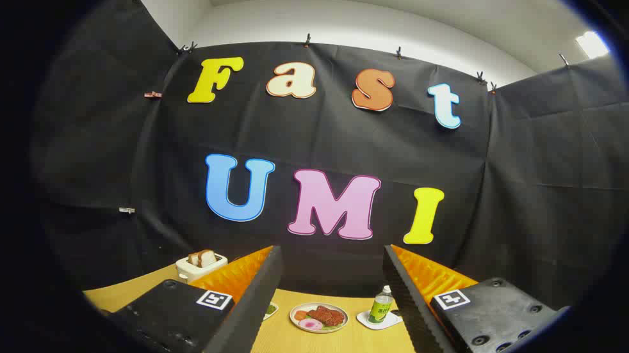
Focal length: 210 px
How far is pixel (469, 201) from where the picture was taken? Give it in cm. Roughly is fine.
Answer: about 77 cm
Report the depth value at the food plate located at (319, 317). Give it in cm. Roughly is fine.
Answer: about 56 cm
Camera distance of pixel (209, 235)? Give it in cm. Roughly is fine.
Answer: about 86 cm
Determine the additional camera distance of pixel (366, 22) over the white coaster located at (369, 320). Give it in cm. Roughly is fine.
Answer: about 37 cm
